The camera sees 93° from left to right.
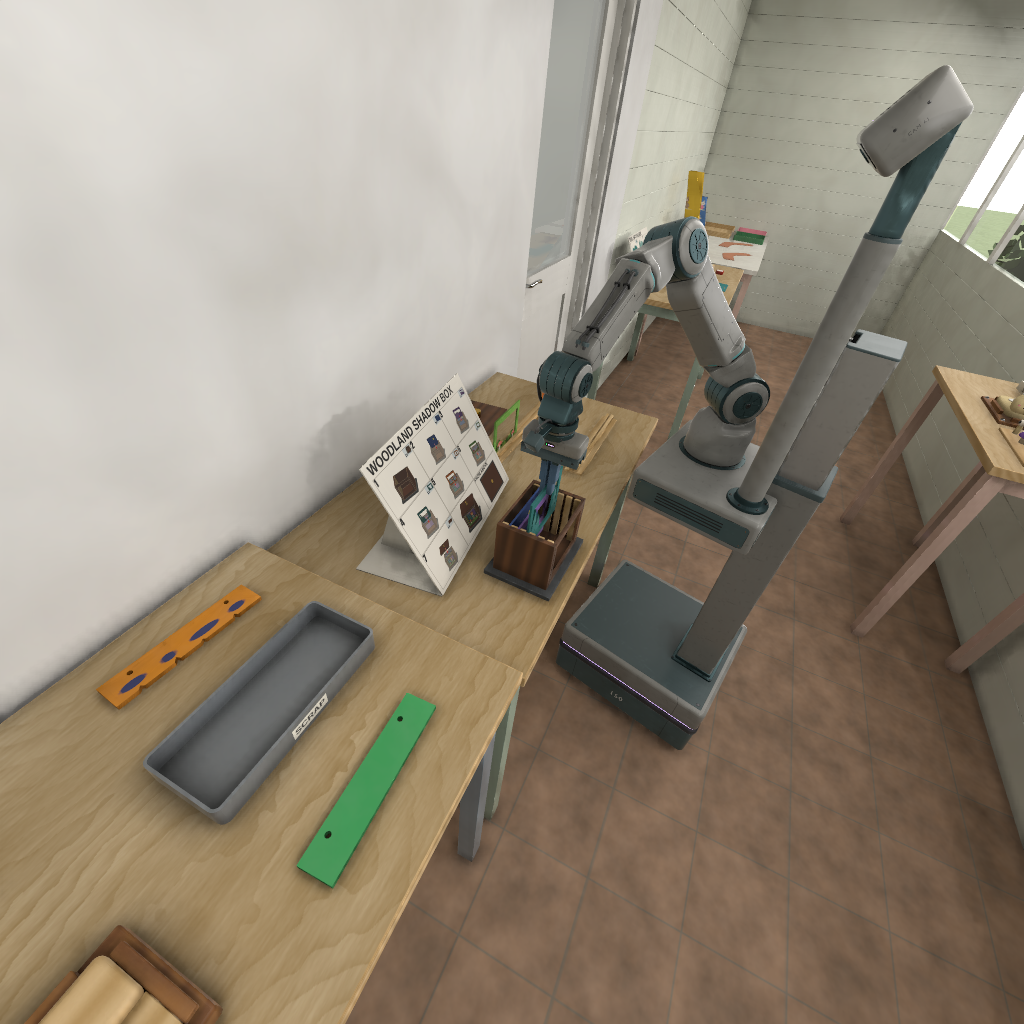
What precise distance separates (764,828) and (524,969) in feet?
2.553

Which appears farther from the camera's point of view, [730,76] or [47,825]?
[730,76]

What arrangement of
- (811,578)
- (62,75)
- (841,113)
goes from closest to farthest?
(62,75) → (811,578) → (841,113)

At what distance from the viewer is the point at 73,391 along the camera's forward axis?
24.38 inches

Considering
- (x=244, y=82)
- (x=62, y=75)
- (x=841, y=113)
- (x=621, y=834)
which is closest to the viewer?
(x=62, y=75)

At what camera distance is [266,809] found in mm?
613

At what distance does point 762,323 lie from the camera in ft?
16.463

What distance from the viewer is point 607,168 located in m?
2.179

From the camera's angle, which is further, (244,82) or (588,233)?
(588,233)

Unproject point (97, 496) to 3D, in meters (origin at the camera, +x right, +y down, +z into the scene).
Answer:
(-0.587, -0.022, 0.688)

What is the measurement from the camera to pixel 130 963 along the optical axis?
47.1cm

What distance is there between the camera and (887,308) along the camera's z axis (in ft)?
14.820

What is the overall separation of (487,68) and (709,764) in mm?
2021

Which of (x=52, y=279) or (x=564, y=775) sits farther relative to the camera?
(x=564, y=775)

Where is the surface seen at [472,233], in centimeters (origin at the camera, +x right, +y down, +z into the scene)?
(-10.8, -76.5, 133.4)

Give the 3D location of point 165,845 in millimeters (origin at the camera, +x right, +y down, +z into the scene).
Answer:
(-411, 395, 576)

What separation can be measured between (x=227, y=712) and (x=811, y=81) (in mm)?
5713

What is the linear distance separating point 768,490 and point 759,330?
465.9 cm

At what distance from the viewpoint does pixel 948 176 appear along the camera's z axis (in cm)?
389.4

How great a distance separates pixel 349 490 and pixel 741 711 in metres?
1.509

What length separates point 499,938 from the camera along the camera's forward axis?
1.185 metres

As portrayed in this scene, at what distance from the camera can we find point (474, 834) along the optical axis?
3.792 ft

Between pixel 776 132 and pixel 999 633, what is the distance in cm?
445.9
